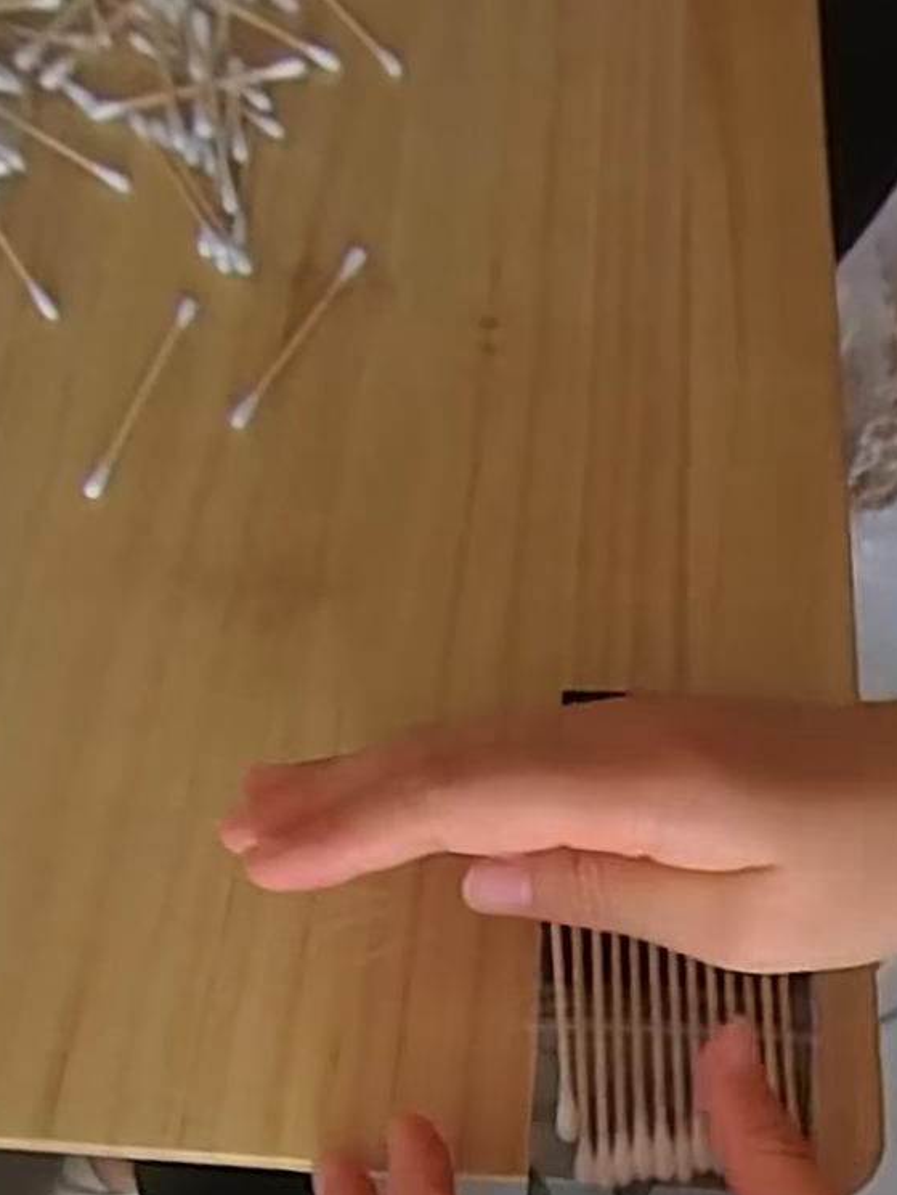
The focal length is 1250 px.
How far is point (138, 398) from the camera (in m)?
0.358
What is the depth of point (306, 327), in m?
0.364
